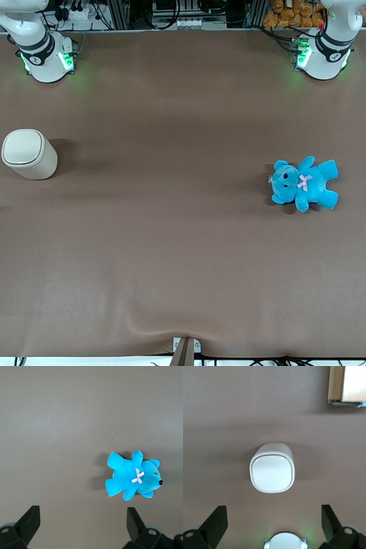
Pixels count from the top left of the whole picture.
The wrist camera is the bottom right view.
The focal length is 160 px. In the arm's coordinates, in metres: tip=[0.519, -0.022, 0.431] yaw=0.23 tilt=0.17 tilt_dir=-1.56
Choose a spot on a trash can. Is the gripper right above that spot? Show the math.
Trash can: pixel (272, 468)
Going straight down, the gripper lands at: (288, 426)
Gap right in the image ≈ -0.044 m
Gap up in the image ≈ -0.097 m
Image right, in the arm's axes = (cos(yaw), sin(yaw)) = (cos(0.23), sin(0.23)) = (0.974, 0.228)
Image up, in the arm's axes = (-sin(yaw), cos(yaw)) = (-0.228, 0.974)
Move = gap right × image right + gap up × image up = -0.044 × (0.974, 0.228) + (-0.097) × (-0.228, 0.974) = (-0.021, -0.105) m
New position = tip + move = (0.519, -0.022) + (-0.021, -0.105) = (0.498, -0.127) m
Length of the move = √((-0.021)² + (-0.105)²) = 0.107 m
Lined up (within 0.02 m)? 0.107 ≥ 0.02, so no
